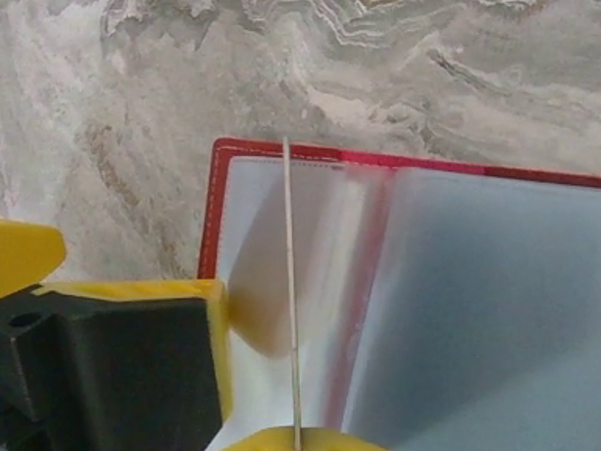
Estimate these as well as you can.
Depth check: is pixel <501, 362> in front of pixel <16, 248> from the camera's point of view?
[A] Yes [B] No
[A]
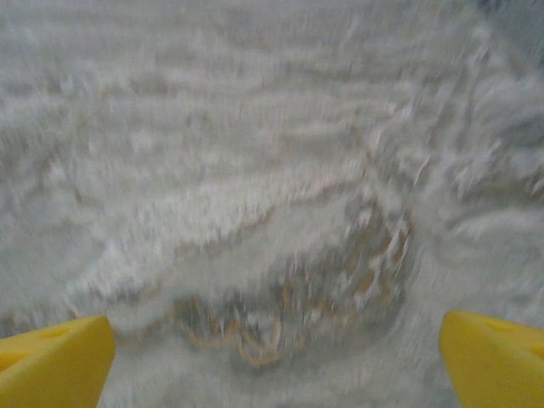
Depth check: is pixel <399, 383> in front of pixel <230, 76> from the camera's point of view?
[A] No [B] Yes
[B]
